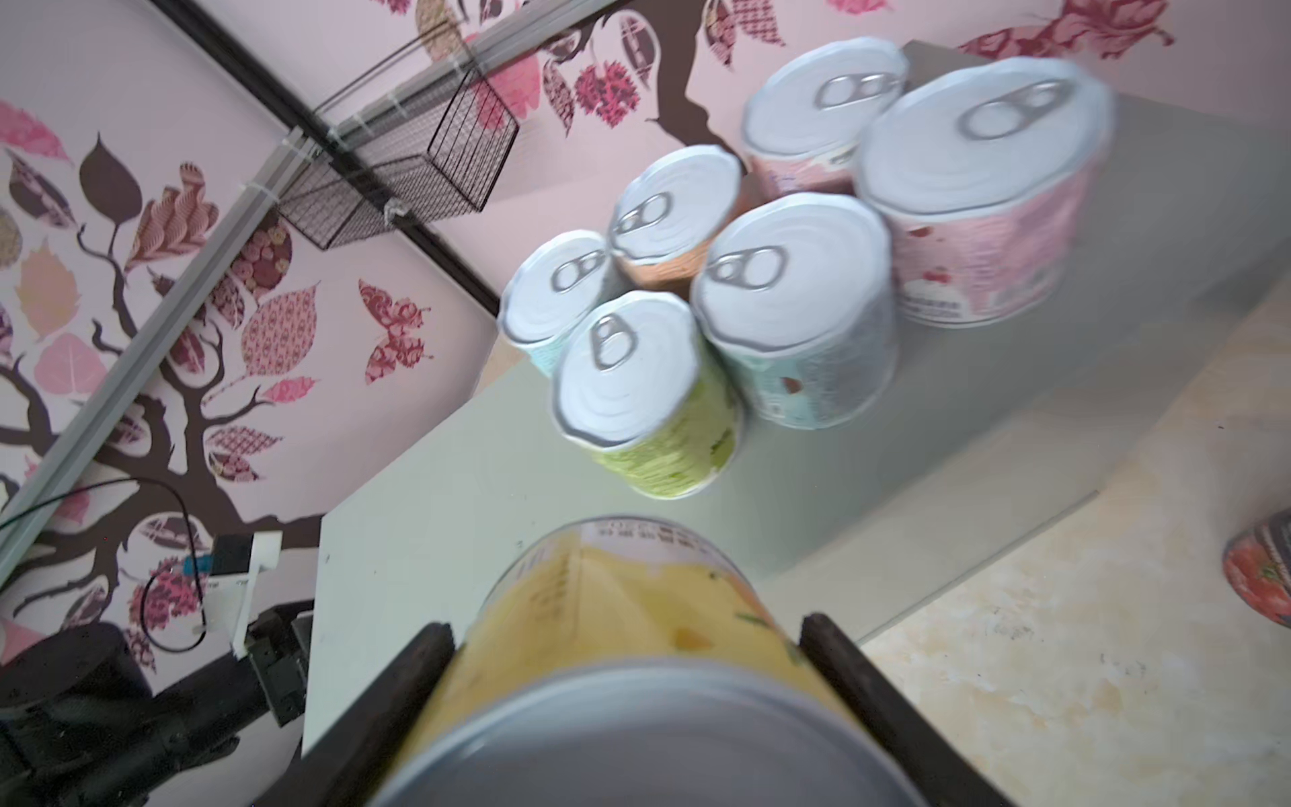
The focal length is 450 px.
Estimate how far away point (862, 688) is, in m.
0.072
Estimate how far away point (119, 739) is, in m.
0.304
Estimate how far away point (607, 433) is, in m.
0.187
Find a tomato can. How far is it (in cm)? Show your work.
Location: (979, 158)
Opposite edges: (958, 71), (1043, 298)
Size in pixels = sqrt((1043 - 958)^2 + (298 - 71)^2) = 242 px
Physical size: about 9.1 cm
Depth = focal length * physical size / size in pixels = 450 * 9.1 / 242 = 16.9 cm
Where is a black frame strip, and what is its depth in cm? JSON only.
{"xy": [217, 43], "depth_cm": 62.0}
